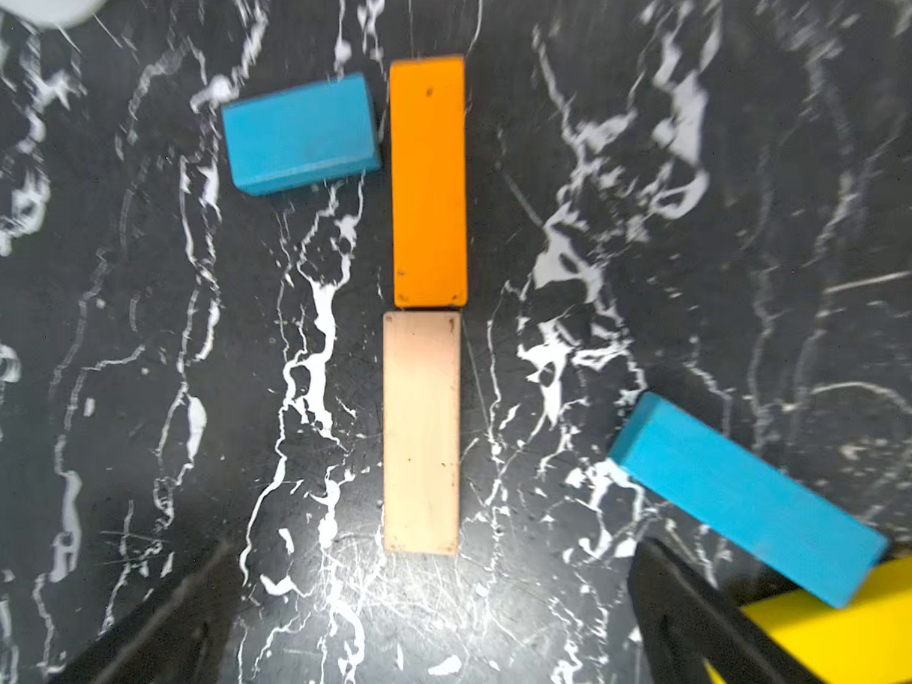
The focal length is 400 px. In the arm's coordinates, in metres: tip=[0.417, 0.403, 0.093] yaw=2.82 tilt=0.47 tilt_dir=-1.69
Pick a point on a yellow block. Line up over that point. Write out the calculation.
Yellow block: pixel (911, 630)
Spot straight below the gripper: (457, 457)
Offset right in the image: about 0.175 m
Offset up in the image: about -0.056 m
Image right, in the arm's axes = (cos(yaw), sin(yaw)) = (cos(2.82), sin(2.82)) = (-0.949, 0.316)
Image up, in the arm's axes = (-sin(yaw), cos(yaw)) = (-0.316, -0.949)
Move = offset right * image right + offset up * image up = 0.175 * (-0.949, 0.316) + (-0.056) * (-0.316, -0.949) = (-0.148, 0.108) m
New position = tip + move = (0.417, 0.403) + (-0.148, 0.108) = (0.269, 0.511) m
Distance to move = sqrt((-0.148)^2 + 0.108^2) = 0.183 m
Already lined up (within 0.02 m)? 0.183 >= 0.02, so no
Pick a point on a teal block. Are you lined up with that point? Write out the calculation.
Teal block: pixel (298, 136)
Spot straight below the gripper: (457, 457)
Offset right in the image: about -0.069 m
Offset up in the image: about 0.127 m
Image right, in the arm's axes = (cos(yaw), sin(yaw)) = (cos(2.82), sin(2.82)) = (-0.949, 0.316)
Image up, in the arm's axes = (-sin(yaw), cos(yaw)) = (-0.316, -0.949)
Move = offset right * image right + offset up * image up = -0.069 * (-0.949, 0.316) + 0.127 * (-0.316, -0.949) = (0.025, -0.142) m
New position = tip + move = (0.417, 0.403) + (0.025, -0.142) = (0.442, 0.261) m
Distance to move = sqrt(0.025^2 + (-0.142)^2) = 0.144 m
Lined up (within 0.02 m)? 0.144 >= 0.02, so no
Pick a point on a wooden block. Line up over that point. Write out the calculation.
Wooden block: pixel (423, 334)
Spot straight below the gripper: (457, 457)
Offset right in the image: about -0.015 m
Offset up in the image: about 0.048 m
Image right, in the arm's axes = (cos(yaw), sin(yaw)) = (cos(2.82), sin(2.82)) = (-0.949, 0.316)
Image up, in the arm's axes = (-sin(yaw), cos(yaw)) = (-0.316, -0.949)
Move = offset right * image right + offset up * image up = -0.015 * (-0.949, 0.316) + 0.048 * (-0.316, -0.949) = (-0.001, -0.050) m
New position = tip + move = (0.417, 0.403) + (-0.001, -0.050) = (0.416, 0.353) m
Distance to move = sqrt((-0.001)^2 + (-0.050)^2) = 0.050 m
Already lined up (within 0.02 m)? 0.050 >= 0.02, so no
